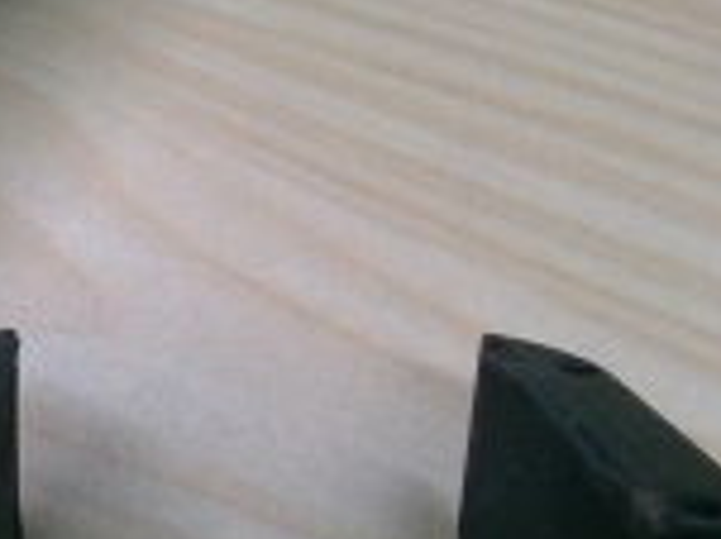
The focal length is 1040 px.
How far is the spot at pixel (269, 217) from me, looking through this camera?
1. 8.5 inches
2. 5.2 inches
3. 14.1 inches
2. 5.2 inches
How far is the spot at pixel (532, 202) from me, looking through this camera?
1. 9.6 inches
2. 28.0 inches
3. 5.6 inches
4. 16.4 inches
3. 5.6 inches
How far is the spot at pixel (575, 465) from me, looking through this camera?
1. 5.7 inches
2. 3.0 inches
2. 3.0 inches
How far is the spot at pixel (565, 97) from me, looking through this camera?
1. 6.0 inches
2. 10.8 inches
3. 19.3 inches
1. 6.0 inches
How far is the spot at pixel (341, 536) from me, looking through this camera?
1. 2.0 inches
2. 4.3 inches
2. 4.3 inches
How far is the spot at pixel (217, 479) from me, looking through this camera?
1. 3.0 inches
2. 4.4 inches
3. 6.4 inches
2. 4.4 inches
